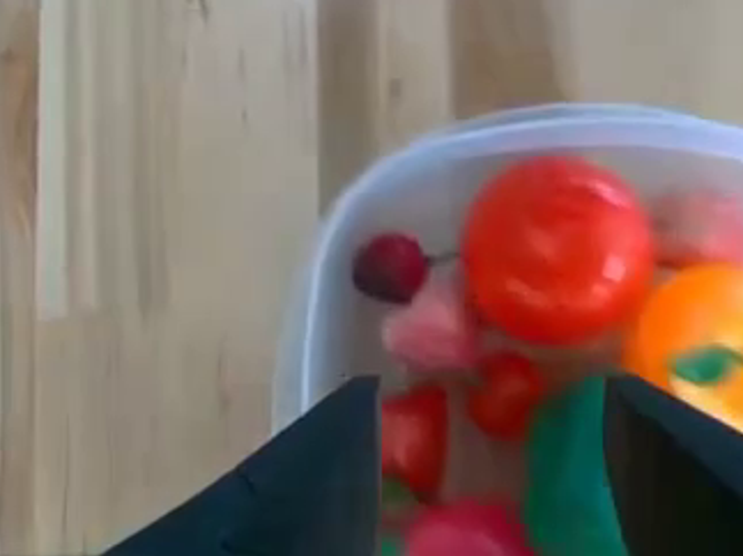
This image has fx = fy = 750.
The distance between the lens and the red cherry @ x=389, y=265 is twenty-two centimetres.
The physical width of the red tomato @ x=560, y=240 comes out to five centimetres.
Along the camera's viewing axis, the red tomato @ x=560, y=240 is nineteen centimetres out.
A gripper closing on the red cherry @ x=389, y=265 needs an opening of about two centimetres.
